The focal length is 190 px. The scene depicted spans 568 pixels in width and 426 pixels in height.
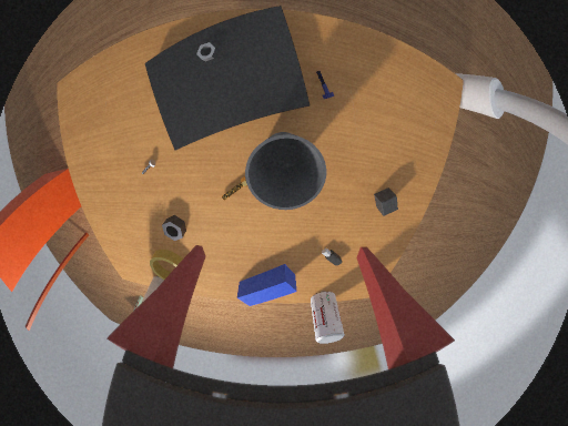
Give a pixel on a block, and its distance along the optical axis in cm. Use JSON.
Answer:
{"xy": [386, 201], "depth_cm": 25.6}

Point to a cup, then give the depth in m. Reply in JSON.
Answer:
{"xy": [285, 171], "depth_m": 0.243}

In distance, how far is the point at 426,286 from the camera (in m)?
1.930

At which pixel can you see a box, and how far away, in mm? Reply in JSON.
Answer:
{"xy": [229, 79], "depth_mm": 164}

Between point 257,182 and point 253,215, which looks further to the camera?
point 253,215

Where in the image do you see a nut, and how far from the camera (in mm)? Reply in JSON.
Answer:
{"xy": [203, 49], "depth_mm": 135}

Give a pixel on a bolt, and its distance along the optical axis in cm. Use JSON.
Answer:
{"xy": [235, 189], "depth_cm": 25.9}

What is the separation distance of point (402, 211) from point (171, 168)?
15.93 inches

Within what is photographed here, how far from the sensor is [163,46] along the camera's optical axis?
0.457 feet

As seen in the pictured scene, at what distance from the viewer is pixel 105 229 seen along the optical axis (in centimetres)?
30.5

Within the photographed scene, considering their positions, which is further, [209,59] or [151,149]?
[151,149]

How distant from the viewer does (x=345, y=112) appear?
21.1 centimetres

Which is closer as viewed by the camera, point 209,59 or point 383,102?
point 209,59

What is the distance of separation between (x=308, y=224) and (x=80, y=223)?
2.387m

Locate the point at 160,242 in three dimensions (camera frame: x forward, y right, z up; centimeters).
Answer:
(32.7, -25.8, -6.1)

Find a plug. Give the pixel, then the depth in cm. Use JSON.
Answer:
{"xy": [332, 256], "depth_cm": 33.9}

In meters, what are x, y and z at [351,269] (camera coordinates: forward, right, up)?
(0.387, 0.150, -0.125)

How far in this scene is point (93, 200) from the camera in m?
0.260

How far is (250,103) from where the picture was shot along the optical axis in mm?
182

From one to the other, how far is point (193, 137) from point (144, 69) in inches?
5.68

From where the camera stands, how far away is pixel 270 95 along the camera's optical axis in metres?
0.179

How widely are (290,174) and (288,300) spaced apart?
348 millimetres

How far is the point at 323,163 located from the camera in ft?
0.534
